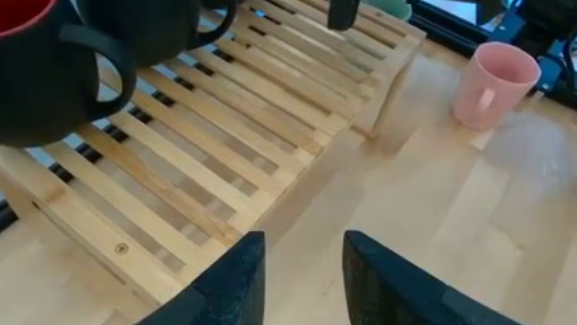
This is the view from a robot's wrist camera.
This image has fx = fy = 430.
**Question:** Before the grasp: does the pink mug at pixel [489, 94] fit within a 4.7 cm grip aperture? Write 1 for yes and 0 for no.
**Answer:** 0

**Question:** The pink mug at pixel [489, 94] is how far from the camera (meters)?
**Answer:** 0.568 m

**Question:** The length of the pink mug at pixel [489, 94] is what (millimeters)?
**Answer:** 124 mm

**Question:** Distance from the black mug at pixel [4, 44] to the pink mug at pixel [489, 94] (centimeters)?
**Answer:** 55.6 cm

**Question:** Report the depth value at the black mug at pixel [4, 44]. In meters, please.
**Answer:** 0.242 m

